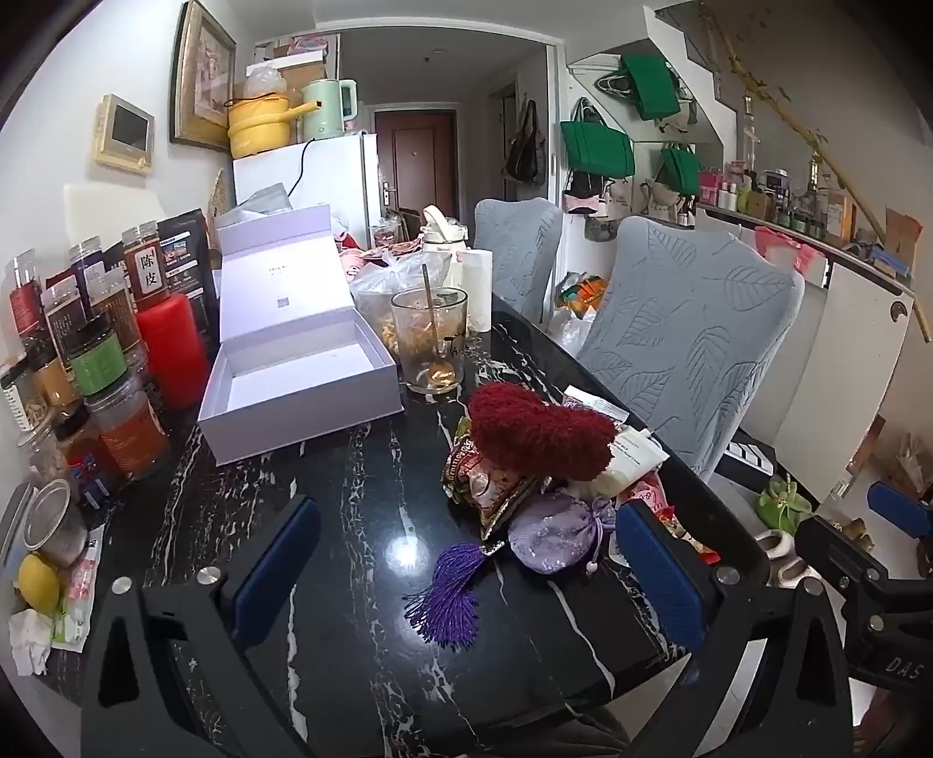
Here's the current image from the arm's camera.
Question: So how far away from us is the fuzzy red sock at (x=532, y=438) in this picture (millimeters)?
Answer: About 214 millimeters

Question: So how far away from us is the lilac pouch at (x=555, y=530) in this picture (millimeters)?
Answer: About 220 millimeters

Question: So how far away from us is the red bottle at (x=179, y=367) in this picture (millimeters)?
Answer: About 379 millimeters

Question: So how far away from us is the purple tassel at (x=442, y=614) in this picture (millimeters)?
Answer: About 196 millimeters

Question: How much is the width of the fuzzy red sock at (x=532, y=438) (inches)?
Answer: About 1.9 inches

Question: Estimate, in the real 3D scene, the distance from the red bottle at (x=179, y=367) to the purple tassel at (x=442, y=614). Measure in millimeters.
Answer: About 456 millimeters

